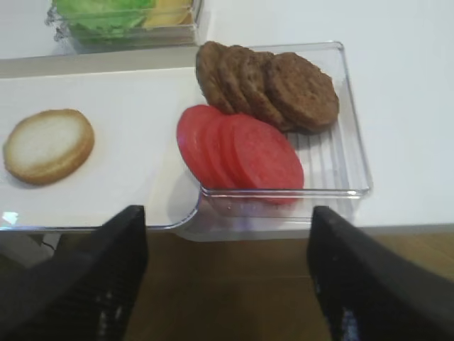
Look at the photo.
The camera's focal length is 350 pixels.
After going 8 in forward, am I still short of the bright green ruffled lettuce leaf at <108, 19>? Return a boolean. true
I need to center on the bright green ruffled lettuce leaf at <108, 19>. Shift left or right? Left, judging by the image.
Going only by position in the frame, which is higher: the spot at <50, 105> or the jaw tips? In the frame, the spot at <50, 105> appears higher than the jaw tips.
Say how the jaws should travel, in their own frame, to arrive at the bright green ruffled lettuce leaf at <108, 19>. It's 6.2 in left, 2.8 in up and 15.7 in forward in the gripper's frame.
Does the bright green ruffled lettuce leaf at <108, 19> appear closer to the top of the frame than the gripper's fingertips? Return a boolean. True.
